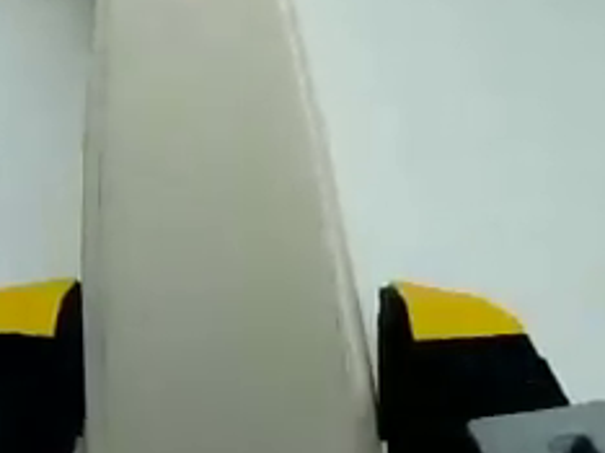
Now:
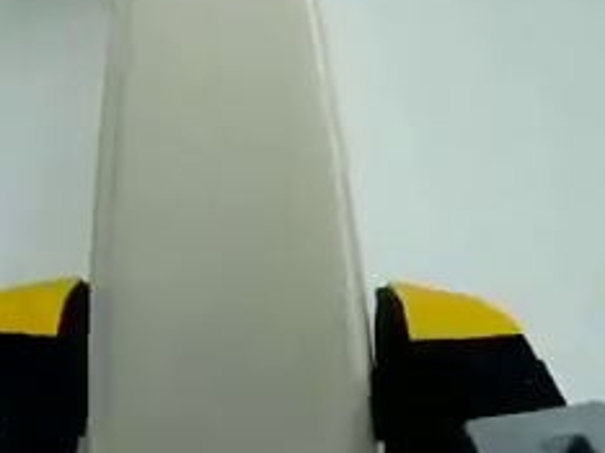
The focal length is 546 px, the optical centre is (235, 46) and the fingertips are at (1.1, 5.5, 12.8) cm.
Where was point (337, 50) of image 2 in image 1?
[320, 67]
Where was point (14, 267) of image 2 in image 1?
[17, 278]
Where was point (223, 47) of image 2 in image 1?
[206, 65]
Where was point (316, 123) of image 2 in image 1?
[299, 127]
